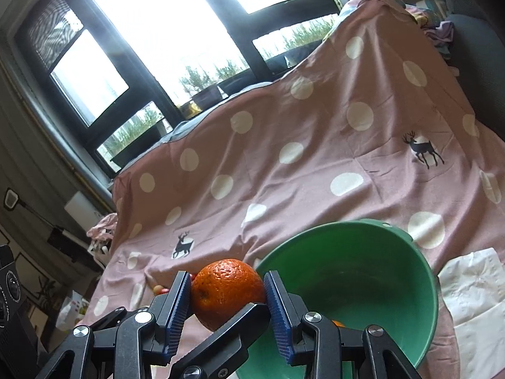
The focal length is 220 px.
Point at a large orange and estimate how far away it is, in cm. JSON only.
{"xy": [228, 284], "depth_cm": 10.4}
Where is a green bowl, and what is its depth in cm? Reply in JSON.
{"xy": [361, 273], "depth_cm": 22.6}
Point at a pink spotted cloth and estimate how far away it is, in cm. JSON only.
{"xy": [306, 150], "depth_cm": 47.2}
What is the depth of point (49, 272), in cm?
178.7
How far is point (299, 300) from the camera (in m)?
0.089
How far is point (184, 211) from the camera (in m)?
0.640
